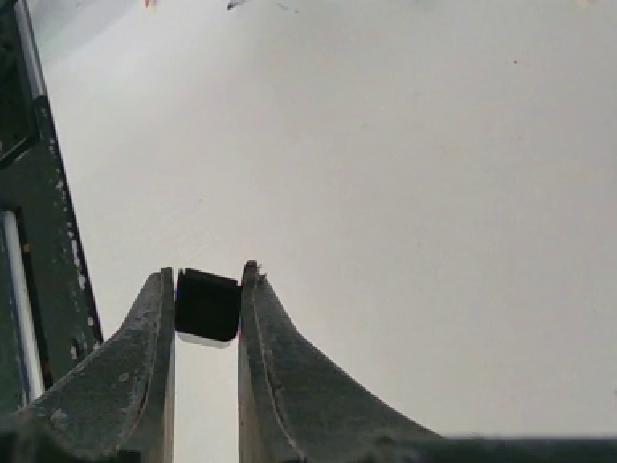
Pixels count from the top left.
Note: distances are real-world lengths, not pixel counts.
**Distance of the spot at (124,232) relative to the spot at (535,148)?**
10 inches

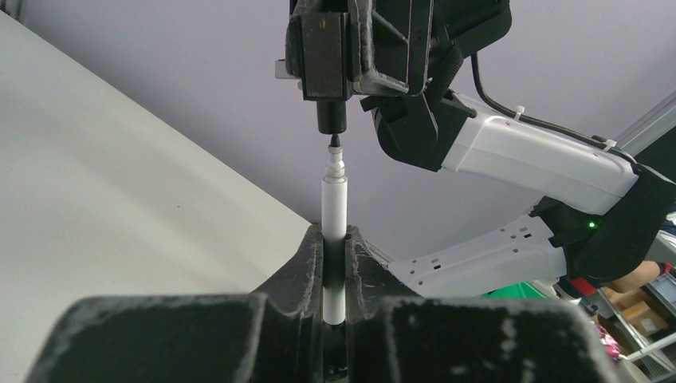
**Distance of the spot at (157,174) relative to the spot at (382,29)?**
20 inches

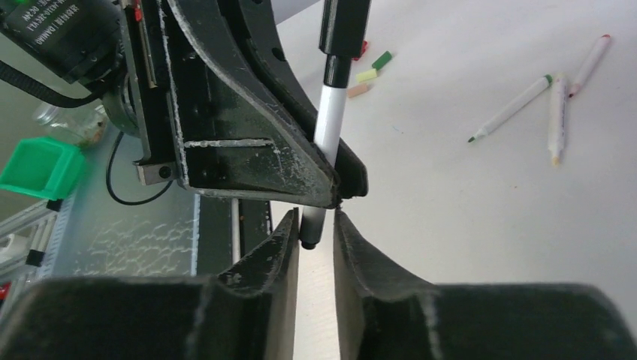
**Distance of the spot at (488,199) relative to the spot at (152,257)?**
18 inches

